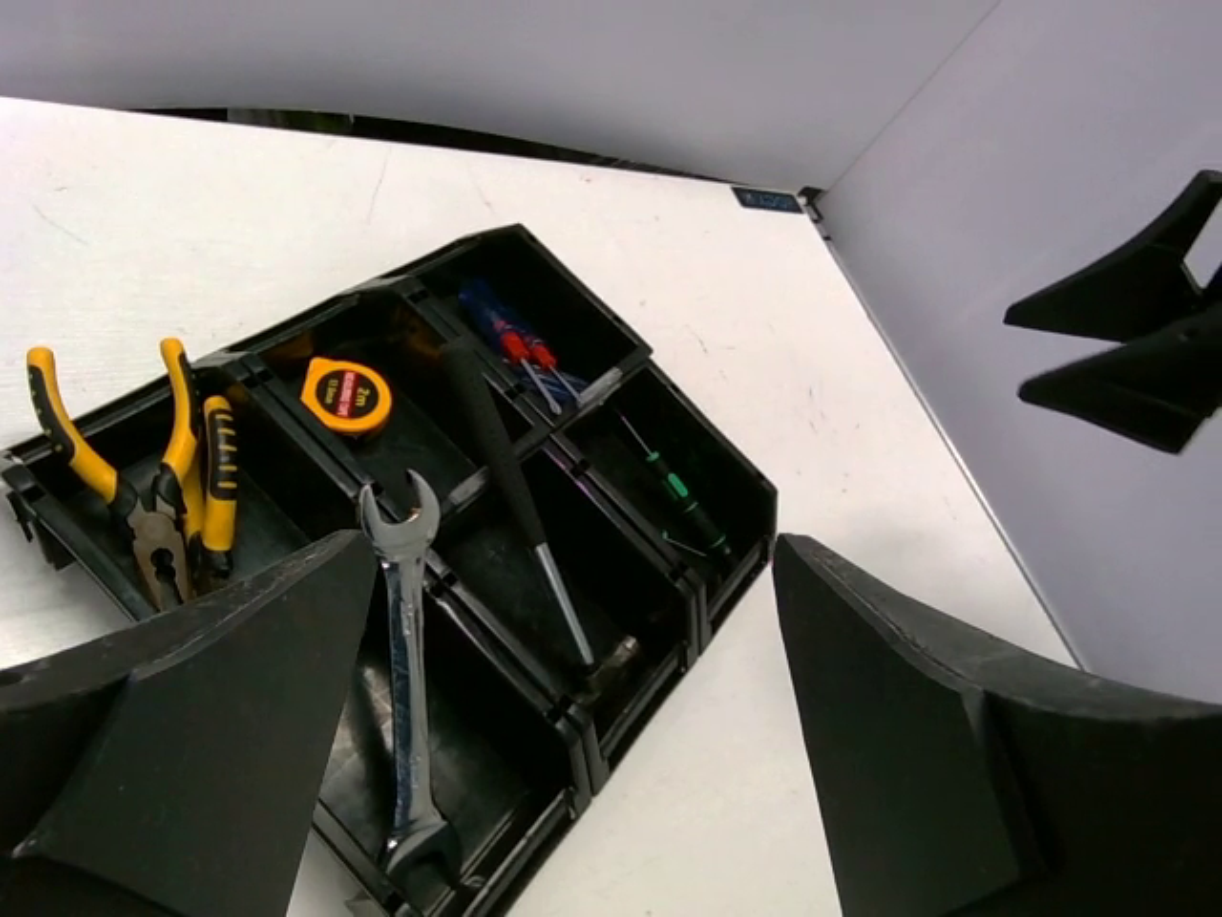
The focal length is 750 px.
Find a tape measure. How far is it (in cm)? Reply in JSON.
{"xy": [346, 392], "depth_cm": 48.6}
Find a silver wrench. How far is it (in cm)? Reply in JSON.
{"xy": [422, 831], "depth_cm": 38.3}
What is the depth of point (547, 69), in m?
0.70
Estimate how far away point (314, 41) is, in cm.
59.1
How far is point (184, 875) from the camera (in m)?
0.09
